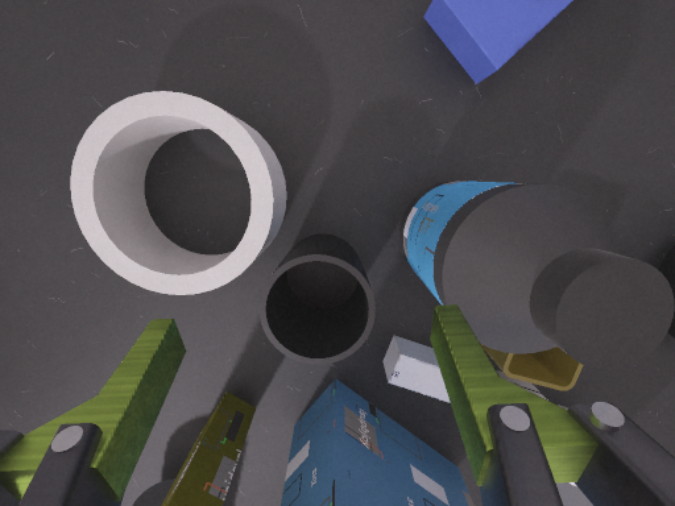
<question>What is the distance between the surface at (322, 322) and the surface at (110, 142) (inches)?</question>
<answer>About 5.5 inches</answer>
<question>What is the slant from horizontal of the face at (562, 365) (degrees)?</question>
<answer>About 90 degrees</answer>
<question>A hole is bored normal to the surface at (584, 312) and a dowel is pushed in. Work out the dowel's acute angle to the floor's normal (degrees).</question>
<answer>About 0 degrees</answer>
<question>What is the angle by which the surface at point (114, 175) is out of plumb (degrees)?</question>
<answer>About 0 degrees</answer>
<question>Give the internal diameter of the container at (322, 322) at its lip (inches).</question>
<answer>About 1.8 inches</answer>
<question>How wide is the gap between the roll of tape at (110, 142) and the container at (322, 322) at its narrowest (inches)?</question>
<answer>About 0.4 inches</answer>
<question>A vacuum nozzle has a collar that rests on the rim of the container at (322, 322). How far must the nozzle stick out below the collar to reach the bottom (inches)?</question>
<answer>About 2.4 inches</answer>
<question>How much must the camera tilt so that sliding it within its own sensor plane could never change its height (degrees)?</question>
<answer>About 12 degrees</answer>
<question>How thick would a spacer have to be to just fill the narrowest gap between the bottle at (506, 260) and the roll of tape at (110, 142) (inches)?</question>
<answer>About 2.8 inches</answer>
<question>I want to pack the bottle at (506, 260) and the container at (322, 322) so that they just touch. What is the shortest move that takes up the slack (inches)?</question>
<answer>About 1.0 inches</answer>
